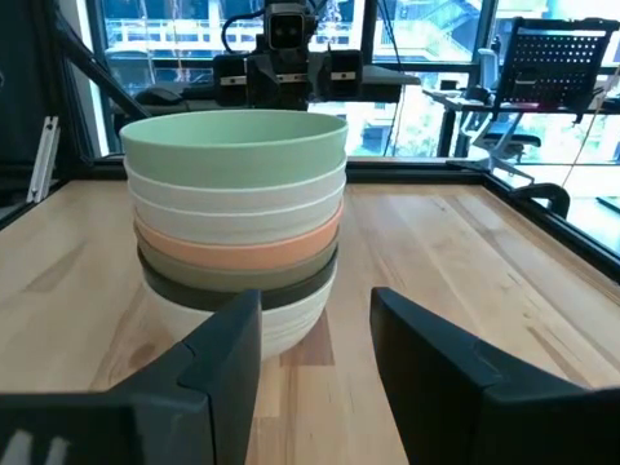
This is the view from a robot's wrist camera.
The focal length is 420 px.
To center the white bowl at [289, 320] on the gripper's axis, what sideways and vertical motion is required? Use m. Shift 0.005 meters to the left and 0.098 meters down.
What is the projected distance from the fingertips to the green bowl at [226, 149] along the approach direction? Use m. That'd be 0.120 meters.
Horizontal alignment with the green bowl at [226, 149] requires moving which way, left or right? It's left for the green bowl at [226, 149].
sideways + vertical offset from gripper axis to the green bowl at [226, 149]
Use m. In gripper coordinates, pointing the fingers straight at the green bowl at [226, 149] calls for a shift of 0.039 meters to the left and 0.021 meters up.
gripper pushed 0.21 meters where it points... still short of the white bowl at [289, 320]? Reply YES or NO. NO
